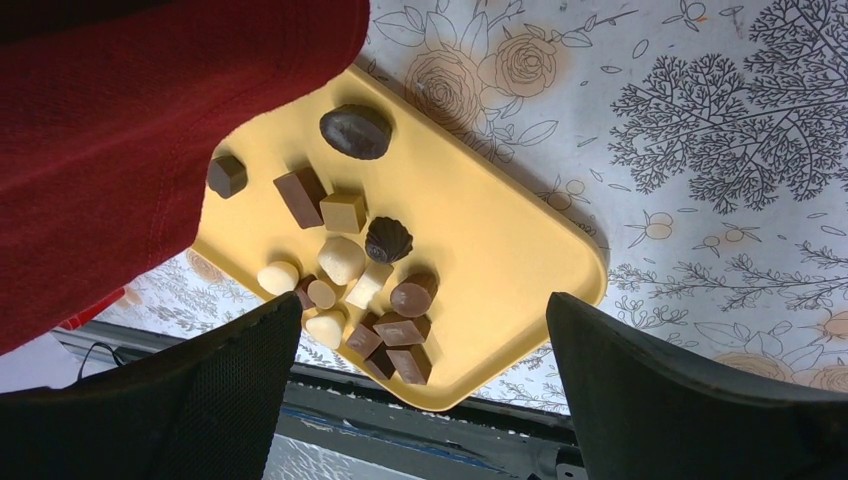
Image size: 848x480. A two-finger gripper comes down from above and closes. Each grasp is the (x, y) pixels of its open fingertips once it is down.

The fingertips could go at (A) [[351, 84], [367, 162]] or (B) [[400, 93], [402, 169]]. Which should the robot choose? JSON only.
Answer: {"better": "A", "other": "slips"}

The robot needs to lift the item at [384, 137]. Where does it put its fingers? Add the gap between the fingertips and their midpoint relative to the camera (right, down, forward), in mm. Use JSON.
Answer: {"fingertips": [[364, 81], [366, 165]], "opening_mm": 46, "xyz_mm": [-32, -62, 225]}

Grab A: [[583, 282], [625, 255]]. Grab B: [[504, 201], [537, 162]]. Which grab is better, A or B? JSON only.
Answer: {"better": "B", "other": "slips"}

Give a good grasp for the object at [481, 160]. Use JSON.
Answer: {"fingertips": [[480, 182], [519, 147]]}

